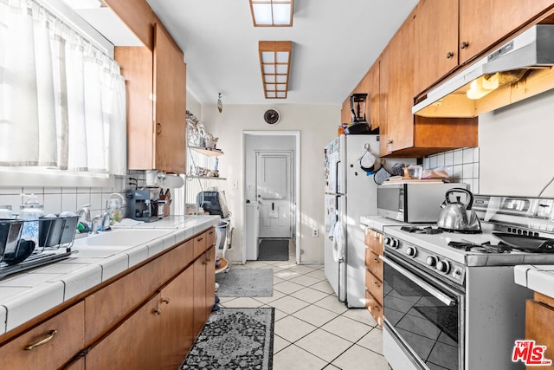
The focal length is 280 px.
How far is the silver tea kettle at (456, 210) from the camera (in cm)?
153.3
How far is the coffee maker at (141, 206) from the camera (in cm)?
214.1
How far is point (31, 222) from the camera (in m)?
1.165
